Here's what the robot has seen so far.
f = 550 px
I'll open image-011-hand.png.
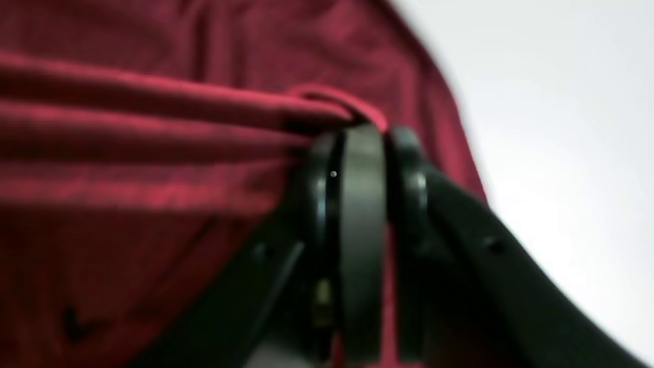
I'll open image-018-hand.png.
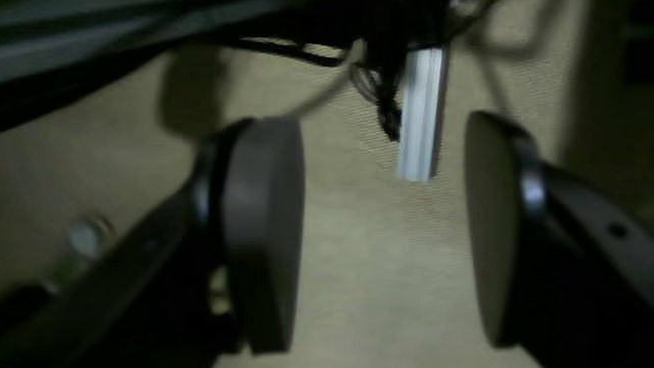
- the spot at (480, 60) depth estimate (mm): 203
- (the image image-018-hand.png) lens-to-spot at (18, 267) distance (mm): 313
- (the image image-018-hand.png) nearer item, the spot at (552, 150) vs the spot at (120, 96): spot at (552, 150)
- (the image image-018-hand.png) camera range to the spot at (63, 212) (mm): 288
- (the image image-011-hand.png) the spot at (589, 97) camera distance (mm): 337
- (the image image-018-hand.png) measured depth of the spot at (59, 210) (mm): 288
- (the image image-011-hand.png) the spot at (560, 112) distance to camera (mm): 330
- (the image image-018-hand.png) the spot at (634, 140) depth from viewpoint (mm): 195
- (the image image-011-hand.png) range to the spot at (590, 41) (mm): 347
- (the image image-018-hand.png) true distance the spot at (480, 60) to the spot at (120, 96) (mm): 151
